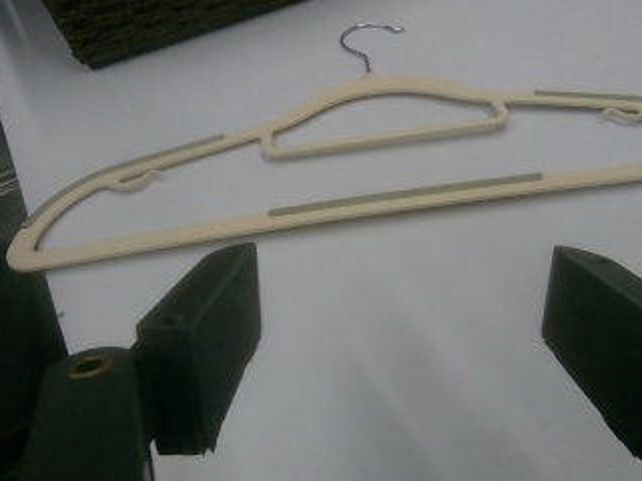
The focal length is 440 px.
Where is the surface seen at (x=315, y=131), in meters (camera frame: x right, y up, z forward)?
(-0.003, 0.070, 0.282)

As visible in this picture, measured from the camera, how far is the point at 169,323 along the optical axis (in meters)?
0.07

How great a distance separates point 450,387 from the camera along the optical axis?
0.17 metres

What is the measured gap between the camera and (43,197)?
26.7 cm

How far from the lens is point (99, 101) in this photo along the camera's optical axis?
1.054ft

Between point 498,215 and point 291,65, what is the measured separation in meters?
0.20

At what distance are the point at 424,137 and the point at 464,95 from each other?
0.164ft

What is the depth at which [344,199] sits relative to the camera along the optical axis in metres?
0.24

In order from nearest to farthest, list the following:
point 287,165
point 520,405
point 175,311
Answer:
1. point 175,311
2. point 520,405
3. point 287,165

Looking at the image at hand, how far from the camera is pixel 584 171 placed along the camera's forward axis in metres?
0.23

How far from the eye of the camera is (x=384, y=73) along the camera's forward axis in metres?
0.31

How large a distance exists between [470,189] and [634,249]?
0.09m

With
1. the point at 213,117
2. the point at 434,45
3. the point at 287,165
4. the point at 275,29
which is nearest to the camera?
the point at 287,165

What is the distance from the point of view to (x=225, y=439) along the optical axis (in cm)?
17.4

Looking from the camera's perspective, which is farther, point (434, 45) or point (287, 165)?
point (434, 45)

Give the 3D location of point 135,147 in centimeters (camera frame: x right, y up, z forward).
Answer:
(-11.6, 5.9, 28.8)

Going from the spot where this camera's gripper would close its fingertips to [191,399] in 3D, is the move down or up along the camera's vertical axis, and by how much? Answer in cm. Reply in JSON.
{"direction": "down", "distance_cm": 1.9}

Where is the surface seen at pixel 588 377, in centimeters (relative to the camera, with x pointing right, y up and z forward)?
(5.2, -2.7, 8.0)

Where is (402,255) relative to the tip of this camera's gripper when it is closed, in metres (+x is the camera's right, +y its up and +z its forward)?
(0.021, -0.001, 0.106)

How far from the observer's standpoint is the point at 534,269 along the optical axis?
0.20m

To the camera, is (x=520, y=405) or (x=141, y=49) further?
(x=141, y=49)

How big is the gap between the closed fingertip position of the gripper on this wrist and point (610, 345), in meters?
0.05

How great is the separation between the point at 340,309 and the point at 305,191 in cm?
7.9

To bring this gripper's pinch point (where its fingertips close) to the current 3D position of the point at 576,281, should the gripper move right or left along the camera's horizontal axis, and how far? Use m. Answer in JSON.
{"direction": "right", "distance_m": 0.032}

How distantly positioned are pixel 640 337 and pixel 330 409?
13.1cm

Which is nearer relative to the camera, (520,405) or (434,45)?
(520,405)
